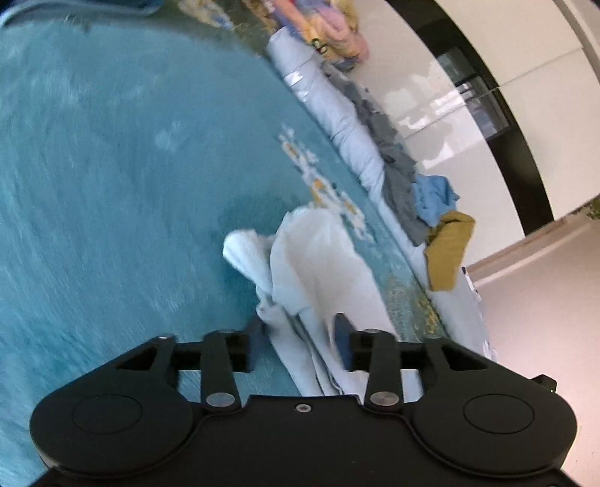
Order pixel (178,46) and pixel (462,301) by distance to the camera: which is closest?
a. pixel (462,301)
b. pixel (178,46)
-> b. pixel (178,46)
Order pixel (264,228) and pixel (229,404) by distance to the camera: which is closest?
a. pixel (229,404)
b. pixel (264,228)
-> a. pixel (229,404)
Order pixel (267,183) and pixel (523,230) by distance to the camera: which is closest?
a. pixel (523,230)
b. pixel (267,183)
-> b. pixel (267,183)
What distance is pixel (250,167) from the camera at?
a. 8 cm
b. 28 cm
c. 15 cm
-> b. 28 cm
In three-dimensional space, how far apart are pixel (178,46) and pixel (462,301)?
a. 91 cm
b. 25 cm
c. 39 cm
d. 59 cm
-> a. 91 cm
